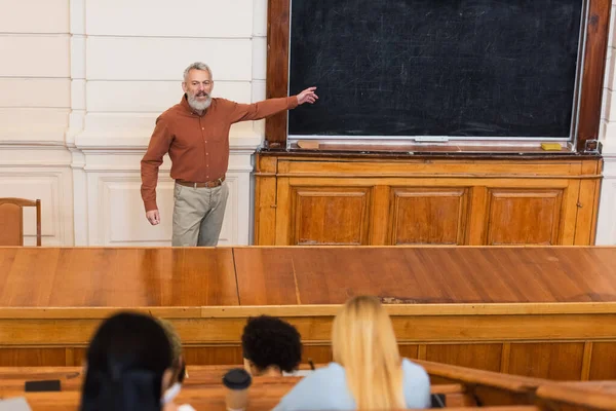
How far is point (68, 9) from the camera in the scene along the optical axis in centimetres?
885

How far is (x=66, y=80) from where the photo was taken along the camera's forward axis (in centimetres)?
904

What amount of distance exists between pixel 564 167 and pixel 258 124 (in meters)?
2.02

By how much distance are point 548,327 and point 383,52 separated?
3508mm

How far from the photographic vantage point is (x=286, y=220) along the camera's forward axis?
31.0 feet

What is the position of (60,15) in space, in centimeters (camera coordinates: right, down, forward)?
(-150, -114, 888)

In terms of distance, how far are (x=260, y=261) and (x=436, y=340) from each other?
1070 mm

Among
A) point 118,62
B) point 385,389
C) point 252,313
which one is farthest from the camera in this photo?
point 118,62

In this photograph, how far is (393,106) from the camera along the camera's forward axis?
951 centimetres

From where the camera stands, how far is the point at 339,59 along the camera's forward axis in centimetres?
931

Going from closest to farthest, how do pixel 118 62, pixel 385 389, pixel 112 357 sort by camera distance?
pixel 112 357 < pixel 385 389 < pixel 118 62

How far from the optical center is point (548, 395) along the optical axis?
437 cm

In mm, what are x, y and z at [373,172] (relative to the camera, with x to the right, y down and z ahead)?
(417, -213, 9410)

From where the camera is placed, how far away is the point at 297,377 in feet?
16.0

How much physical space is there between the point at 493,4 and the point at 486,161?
1004mm

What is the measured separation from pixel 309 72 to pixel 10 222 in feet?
8.11

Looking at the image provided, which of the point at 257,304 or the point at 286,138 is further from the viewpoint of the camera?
the point at 286,138

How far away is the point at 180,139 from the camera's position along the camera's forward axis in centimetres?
815

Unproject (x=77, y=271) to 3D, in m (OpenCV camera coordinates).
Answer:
(-1.01, 0.29, 6.47)

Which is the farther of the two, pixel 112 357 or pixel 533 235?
pixel 533 235

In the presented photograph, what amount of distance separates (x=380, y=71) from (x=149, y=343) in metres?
6.50

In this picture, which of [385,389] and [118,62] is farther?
[118,62]

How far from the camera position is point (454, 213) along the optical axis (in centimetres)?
964
